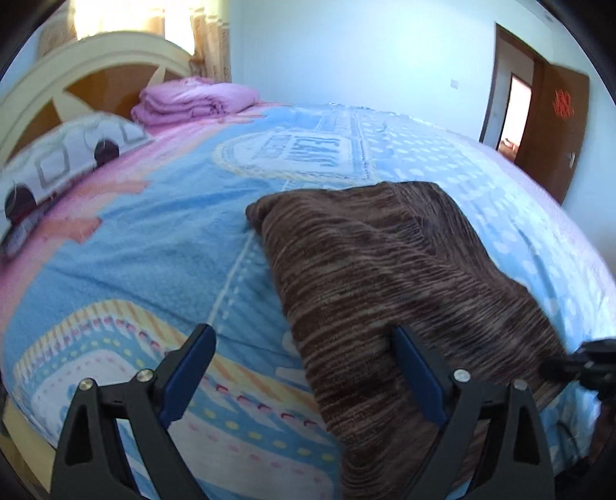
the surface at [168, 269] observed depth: 0.173 metres.
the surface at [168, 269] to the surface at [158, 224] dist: 0.080 metres.
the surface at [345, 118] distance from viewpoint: 0.725 metres.
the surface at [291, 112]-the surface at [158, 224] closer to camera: The surface at [158, 224].
